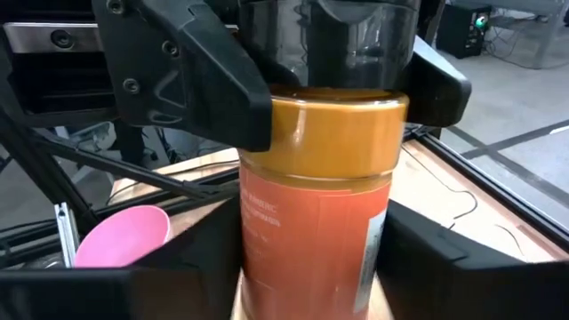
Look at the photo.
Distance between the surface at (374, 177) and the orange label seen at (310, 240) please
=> 21 mm
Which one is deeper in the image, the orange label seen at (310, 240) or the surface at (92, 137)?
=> The surface at (92, 137)
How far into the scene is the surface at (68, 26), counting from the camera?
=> 95 mm
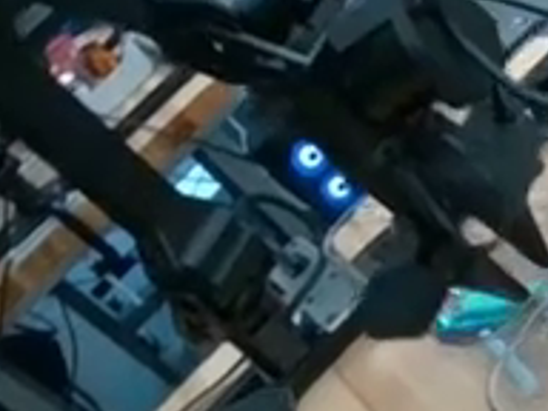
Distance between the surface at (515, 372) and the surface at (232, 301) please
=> 236 mm
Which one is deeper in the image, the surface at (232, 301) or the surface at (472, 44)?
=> The surface at (232, 301)
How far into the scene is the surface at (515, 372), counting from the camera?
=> 609 mm
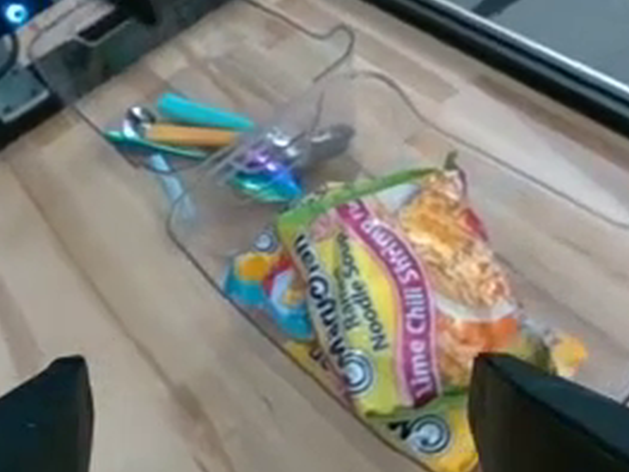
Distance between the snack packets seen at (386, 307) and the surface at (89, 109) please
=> 434 mm
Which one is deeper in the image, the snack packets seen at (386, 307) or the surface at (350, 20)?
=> The surface at (350, 20)
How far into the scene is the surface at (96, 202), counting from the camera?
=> 637 mm
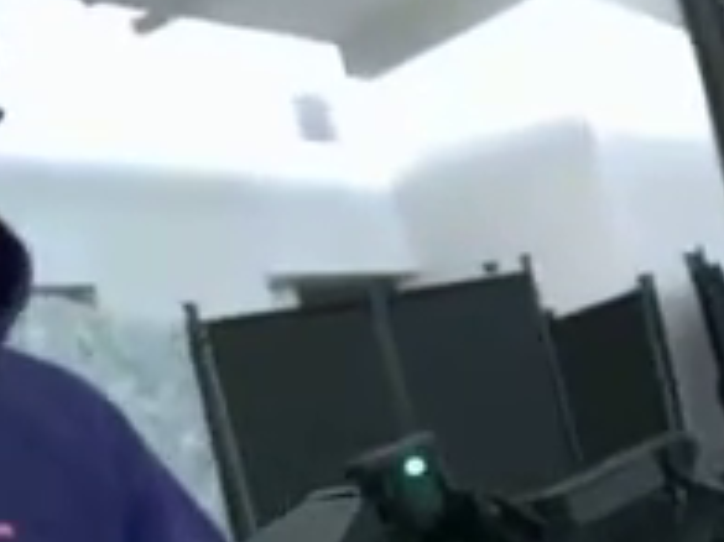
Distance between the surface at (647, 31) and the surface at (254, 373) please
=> 2210 mm
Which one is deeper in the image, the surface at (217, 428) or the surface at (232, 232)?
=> The surface at (232, 232)
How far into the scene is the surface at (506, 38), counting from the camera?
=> 4578 mm
